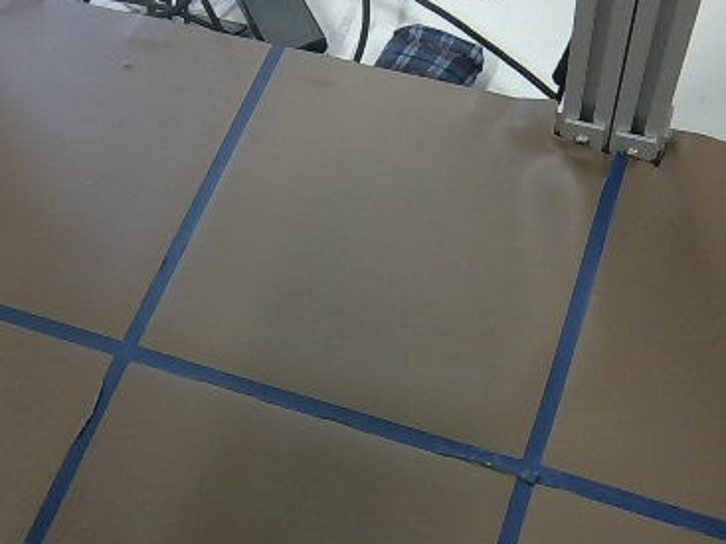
What depth does the camera see the spot at pixel (612, 238) at in inches? Leave out the unit.
=> 21.3
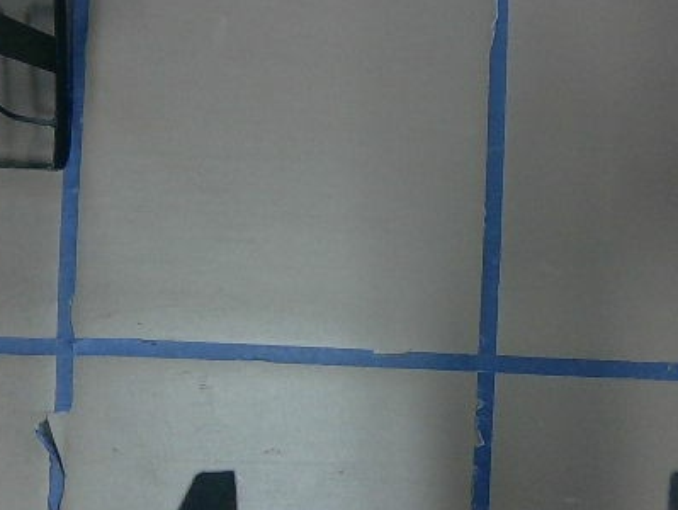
What depth does the camera see the spot at pixel (124, 447) at in inches? Leave out the unit.
=> 18.4
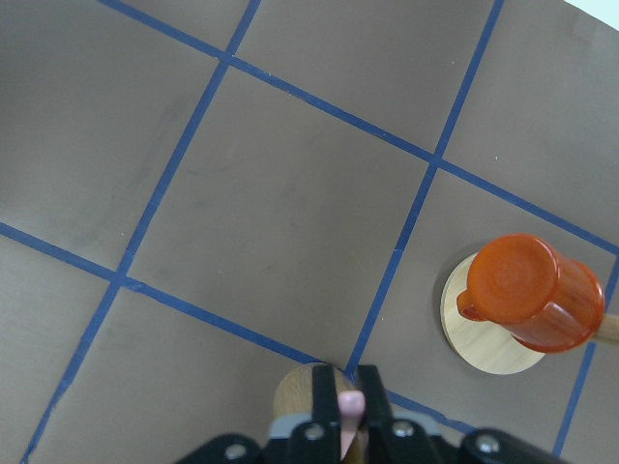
What depth does the camera see the spot at pixel (406, 79) at in inches? Leave out the unit.
=> 18.5
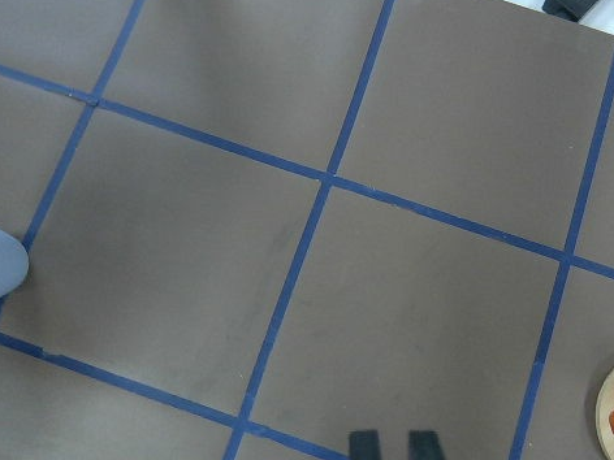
What depth does the camera see the spot at pixel (52, 189) at in inches? Leave out the unit.
=> 23.3
